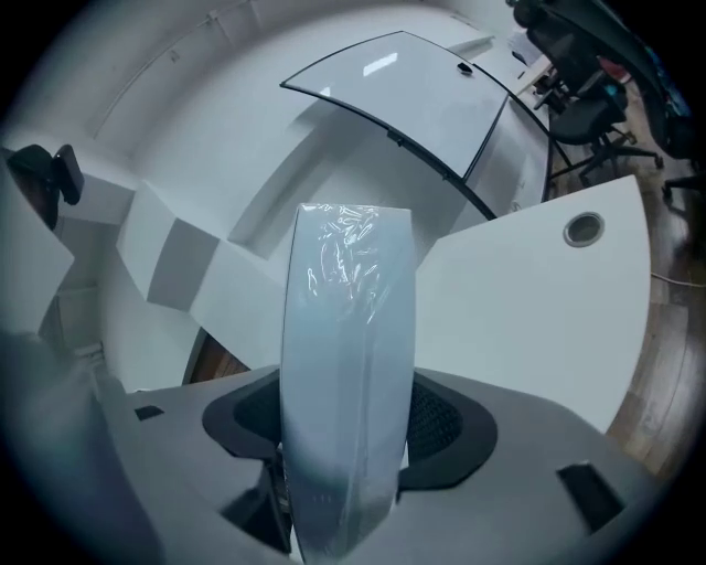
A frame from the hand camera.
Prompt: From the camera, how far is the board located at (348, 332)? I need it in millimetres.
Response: 76 millimetres

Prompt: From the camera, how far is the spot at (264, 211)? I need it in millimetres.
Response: 733 millimetres

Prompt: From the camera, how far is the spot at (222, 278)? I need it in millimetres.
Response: 606 millimetres

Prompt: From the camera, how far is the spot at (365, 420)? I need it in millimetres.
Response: 72 millimetres

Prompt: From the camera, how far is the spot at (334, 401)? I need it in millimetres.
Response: 72 millimetres

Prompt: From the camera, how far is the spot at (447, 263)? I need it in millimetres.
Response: 453 millimetres

